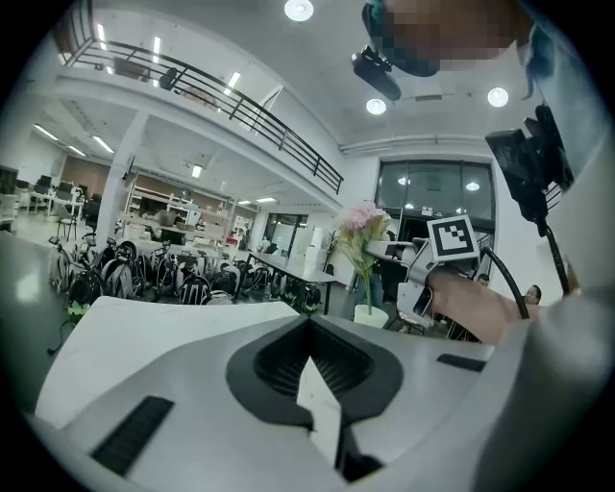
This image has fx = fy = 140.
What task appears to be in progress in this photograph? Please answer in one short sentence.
Flowers appear to be being arranged in a small vase.
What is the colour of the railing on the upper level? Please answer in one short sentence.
The railing is black.
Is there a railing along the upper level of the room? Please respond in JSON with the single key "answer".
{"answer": "yes"}
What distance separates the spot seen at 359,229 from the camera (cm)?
27
